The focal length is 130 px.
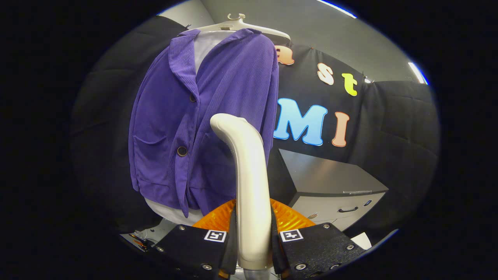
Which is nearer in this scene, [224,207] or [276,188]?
[224,207]

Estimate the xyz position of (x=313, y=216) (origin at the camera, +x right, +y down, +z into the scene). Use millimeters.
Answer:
(184, 251, 300)

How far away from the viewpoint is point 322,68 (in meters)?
0.737

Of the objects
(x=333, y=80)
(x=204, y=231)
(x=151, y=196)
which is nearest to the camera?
(x=204, y=231)

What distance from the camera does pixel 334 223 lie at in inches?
13.08

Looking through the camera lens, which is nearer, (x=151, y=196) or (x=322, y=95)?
(x=151, y=196)

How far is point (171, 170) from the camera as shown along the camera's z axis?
0.234 metres

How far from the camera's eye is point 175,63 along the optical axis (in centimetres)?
17.9

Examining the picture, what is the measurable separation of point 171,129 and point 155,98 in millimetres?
96

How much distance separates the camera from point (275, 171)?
0.457 metres

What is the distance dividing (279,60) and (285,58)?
0.194ft

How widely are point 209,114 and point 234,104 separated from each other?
0.054 m

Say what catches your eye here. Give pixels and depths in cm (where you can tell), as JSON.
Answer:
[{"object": "white undershirt", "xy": [208, 40]}, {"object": "white hanger", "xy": [240, 25]}, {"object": "grey cabinet", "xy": [334, 186], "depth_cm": 29.3}, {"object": "purple corduroy jacket", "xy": [202, 116], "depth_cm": 22.8}, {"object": "garment steamer", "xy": [249, 175], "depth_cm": 11.6}]

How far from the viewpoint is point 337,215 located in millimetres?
307

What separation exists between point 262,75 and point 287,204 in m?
0.355

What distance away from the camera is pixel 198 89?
218mm

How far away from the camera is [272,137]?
0.301 meters

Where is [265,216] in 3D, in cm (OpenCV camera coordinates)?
(1.0, 7.0, 9.2)
